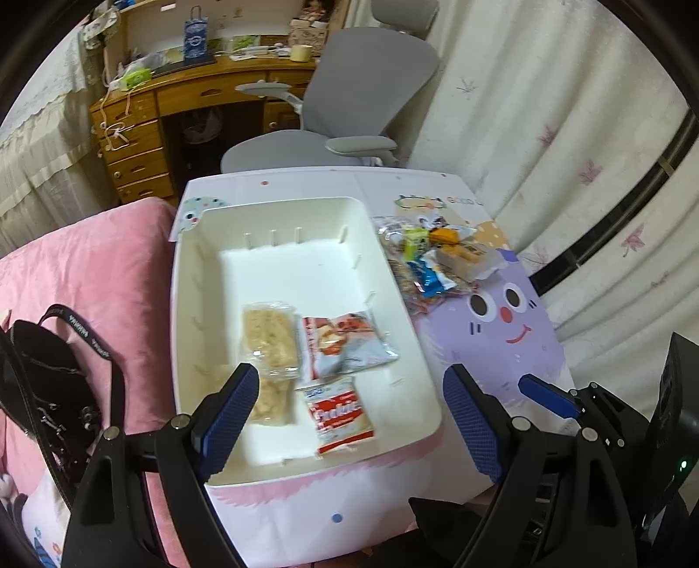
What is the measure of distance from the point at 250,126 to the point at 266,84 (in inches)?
24.65

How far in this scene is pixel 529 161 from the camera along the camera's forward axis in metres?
0.424

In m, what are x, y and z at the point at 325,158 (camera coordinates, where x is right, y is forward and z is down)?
(-0.080, 0.854, -0.482)

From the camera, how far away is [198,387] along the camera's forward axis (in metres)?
0.253

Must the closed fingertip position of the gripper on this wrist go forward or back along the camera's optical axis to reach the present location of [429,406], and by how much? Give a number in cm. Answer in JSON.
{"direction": "forward", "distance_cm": 12.3}

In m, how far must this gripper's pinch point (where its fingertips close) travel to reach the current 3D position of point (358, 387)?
0.208

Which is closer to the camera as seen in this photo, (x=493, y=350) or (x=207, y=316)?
(x=207, y=316)

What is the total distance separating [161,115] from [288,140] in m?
0.621

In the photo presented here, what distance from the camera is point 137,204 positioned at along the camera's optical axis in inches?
20.72

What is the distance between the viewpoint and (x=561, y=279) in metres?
0.453

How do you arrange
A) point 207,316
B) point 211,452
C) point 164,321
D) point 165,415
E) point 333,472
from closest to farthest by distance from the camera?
1. point 211,452
2. point 333,472
3. point 207,316
4. point 165,415
5. point 164,321

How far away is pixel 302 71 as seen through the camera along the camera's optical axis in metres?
0.834

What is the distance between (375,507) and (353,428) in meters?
0.112

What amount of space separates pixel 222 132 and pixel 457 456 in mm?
1765

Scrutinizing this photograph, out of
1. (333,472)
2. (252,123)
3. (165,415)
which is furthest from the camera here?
(252,123)

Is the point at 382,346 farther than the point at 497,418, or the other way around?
the point at 382,346

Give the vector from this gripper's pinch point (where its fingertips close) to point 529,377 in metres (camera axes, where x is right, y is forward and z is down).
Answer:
(0.143, 0.039, 0.029)

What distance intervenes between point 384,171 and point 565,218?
40.8 cm

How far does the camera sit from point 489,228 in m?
0.552

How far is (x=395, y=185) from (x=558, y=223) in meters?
0.359

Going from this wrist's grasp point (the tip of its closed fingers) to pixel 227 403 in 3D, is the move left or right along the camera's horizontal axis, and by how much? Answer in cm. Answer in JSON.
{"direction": "left", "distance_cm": 4.2}

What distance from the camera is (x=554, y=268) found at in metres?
0.465

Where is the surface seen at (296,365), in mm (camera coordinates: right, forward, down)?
(-56, 283, 75)

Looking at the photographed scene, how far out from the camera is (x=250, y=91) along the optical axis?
2.347 feet

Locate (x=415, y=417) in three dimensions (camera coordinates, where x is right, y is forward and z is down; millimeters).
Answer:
(76, 279, 138)

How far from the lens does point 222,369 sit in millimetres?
293

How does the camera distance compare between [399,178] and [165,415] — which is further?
[399,178]
